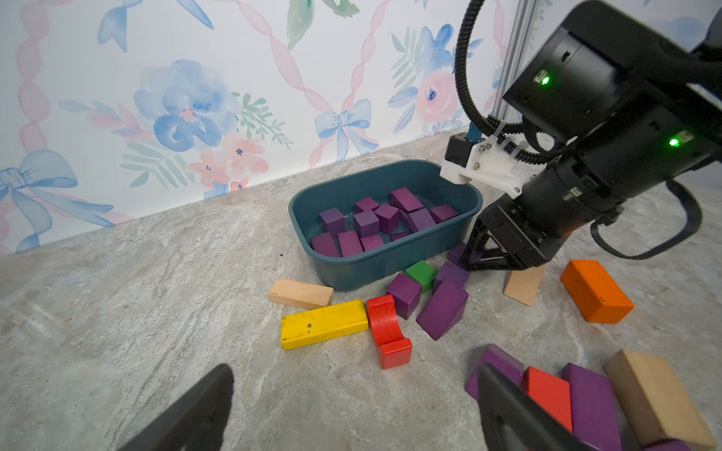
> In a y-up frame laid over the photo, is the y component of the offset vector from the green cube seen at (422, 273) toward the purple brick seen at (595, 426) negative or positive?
negative
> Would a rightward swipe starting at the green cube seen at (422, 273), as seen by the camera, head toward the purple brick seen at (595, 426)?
yes
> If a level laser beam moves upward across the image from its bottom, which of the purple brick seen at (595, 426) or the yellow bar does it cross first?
the purple brick
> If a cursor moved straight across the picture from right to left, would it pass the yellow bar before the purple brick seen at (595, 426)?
no
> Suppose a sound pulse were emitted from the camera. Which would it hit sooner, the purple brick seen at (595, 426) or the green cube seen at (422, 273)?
the purple brick
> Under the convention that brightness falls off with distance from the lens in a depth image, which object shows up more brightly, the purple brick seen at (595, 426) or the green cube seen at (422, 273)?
the purple brick
